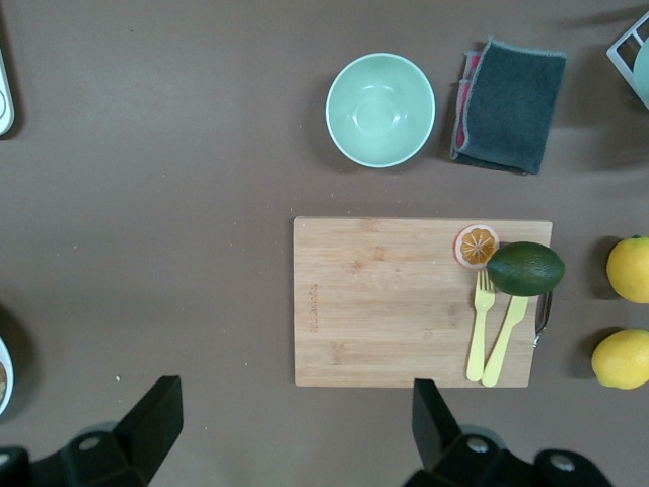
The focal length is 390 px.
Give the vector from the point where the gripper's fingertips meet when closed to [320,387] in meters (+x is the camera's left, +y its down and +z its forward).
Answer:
(-0.002, 0.145, 0.402)

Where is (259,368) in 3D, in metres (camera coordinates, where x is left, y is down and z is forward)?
(0.097, 0.177, 0.560)

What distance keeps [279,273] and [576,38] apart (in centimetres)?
46.2

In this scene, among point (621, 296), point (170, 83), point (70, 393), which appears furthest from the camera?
point (70, 393)

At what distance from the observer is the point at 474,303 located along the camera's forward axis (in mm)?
516

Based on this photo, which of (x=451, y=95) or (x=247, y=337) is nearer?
(x=451, y=95)

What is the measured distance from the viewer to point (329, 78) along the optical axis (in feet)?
1.549

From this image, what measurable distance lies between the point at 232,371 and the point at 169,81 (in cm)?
39.4

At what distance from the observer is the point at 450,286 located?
1.695 feet

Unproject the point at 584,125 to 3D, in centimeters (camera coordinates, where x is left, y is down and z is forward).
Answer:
(-31.9, -14.9, 48.2)

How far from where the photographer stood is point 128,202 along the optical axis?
19.95 inches

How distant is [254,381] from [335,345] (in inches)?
5.27

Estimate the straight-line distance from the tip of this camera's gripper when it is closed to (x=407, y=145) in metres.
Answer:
0.352

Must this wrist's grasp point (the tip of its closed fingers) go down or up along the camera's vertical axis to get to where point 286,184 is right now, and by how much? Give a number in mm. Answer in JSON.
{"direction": "up", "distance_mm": 137}

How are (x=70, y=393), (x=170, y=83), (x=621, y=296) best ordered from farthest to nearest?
(x=70, y=393), (x=621, y=296), (x=170, y=83)

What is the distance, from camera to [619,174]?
1.621ft

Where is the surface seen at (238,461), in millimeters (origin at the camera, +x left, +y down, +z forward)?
(135, 330, 596)

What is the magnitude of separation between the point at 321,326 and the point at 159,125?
330mm

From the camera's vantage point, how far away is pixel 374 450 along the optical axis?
590 millimetres

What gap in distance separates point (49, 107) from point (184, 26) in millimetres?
196

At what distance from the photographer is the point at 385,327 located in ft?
1.740

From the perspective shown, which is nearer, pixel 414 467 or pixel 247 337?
pixel 247 337

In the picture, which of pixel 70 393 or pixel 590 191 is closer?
pixel 590 191

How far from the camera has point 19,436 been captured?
0.587 m

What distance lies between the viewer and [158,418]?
129 millimetres

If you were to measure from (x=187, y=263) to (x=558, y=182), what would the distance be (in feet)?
1.624

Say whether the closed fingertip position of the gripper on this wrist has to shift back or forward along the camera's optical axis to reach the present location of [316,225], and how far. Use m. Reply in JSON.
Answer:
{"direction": "forward", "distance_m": 0.336}
